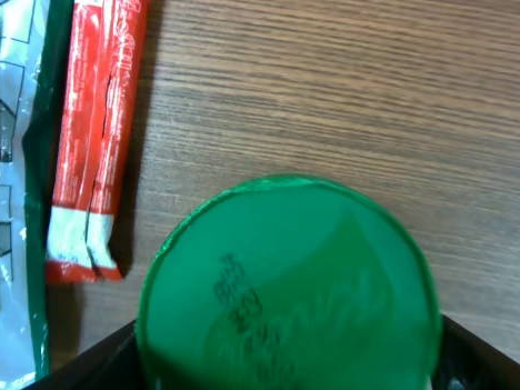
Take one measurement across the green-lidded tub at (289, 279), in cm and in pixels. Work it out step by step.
True size ~ 6.2 cm
Edges: (143, 286), (434, 286)
Size in the image = 434 - 143 = 291 px
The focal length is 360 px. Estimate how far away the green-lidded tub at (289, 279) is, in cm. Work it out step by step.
Distance = focal length * true size / size in the image = 360 * 6.2 / 291 = 7.7 cm
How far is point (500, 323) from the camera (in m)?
0.16
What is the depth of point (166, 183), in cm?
15.9
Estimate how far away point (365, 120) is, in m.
0.16
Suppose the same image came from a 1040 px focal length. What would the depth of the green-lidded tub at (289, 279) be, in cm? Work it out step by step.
Distance = focal length * true size / size in the image = 1040 * 6.2 / 291 = 22.2 cm
